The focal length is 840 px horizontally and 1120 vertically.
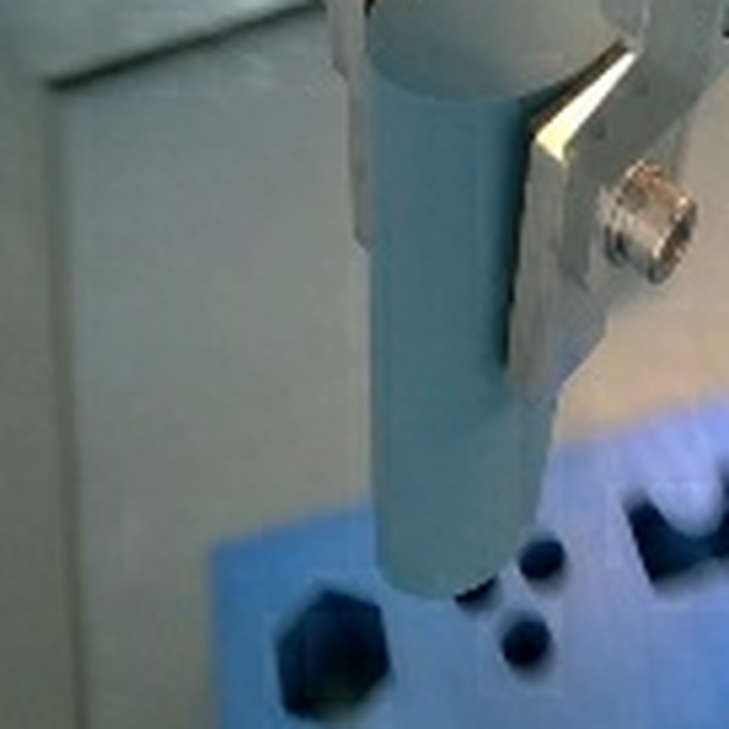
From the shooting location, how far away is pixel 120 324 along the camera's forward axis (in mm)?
457

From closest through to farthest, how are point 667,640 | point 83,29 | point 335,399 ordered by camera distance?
1. point 667,640
2. point 335,399
3. point 83,29

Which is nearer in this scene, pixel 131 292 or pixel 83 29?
pixel 131 292

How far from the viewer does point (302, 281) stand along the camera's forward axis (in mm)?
458

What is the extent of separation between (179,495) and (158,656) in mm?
62

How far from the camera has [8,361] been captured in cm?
41.4

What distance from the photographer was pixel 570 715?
0.27m

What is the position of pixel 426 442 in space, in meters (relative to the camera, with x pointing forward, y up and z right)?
(0.162, -0.011, 0.012)

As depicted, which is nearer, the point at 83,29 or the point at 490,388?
the point at 490,388

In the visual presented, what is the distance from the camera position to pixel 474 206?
132mm

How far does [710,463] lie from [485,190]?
0.22 m

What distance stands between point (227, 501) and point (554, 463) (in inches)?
6.09

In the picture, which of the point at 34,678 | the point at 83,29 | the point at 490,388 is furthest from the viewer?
the point at 83,29

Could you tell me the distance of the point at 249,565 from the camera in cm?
31.4

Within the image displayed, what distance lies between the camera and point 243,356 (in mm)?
436

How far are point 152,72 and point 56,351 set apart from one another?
0.19 meters

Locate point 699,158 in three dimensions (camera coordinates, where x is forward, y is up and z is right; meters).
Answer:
(0.476, 0.089, 0.192)

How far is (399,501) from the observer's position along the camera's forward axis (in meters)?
0.17

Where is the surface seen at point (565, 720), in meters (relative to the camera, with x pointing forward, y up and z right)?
(0.270, -0.089, 0.067)

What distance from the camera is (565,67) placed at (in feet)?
0.40

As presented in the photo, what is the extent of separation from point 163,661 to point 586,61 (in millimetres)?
289

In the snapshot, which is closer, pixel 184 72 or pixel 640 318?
pixel 640 318

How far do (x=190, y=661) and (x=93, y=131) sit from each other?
295mm
